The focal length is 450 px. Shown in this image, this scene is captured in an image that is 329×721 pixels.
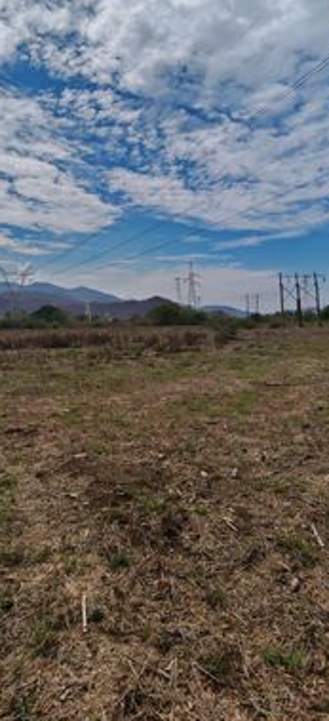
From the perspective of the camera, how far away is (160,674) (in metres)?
2.85

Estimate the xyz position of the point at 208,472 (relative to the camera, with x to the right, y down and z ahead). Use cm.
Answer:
(53, 143, 602)

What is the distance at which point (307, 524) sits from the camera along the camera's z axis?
4.66 meters

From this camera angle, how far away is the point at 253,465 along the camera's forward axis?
6.25m

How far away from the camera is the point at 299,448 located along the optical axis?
22.9ft

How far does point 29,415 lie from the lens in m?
9.43

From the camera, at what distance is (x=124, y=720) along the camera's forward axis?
8.34ft

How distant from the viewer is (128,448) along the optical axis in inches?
281

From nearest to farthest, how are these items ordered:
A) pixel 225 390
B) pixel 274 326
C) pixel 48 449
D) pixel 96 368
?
pixel 48 449 → pixel 225 390 → pixel 96 368 → pixel 274 326

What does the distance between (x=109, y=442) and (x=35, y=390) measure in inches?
225

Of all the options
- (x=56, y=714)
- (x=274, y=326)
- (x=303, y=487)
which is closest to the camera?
(x=56, y=714)

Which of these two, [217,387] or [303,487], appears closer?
[303,487]

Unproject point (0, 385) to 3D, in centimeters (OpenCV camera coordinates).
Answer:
(-500, 79, 1337)

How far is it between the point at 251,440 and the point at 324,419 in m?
2.01

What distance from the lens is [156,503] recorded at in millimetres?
5141

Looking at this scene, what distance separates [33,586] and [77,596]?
380mm

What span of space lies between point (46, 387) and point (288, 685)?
11010 mm

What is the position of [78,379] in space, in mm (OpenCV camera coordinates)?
(-2781, 632, 14254)

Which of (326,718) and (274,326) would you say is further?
(274,326)

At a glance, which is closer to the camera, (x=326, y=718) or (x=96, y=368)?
(x=326, y=718)

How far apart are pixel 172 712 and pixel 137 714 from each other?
18cm

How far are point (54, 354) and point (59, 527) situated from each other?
60.5 feet

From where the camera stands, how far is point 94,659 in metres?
2.95
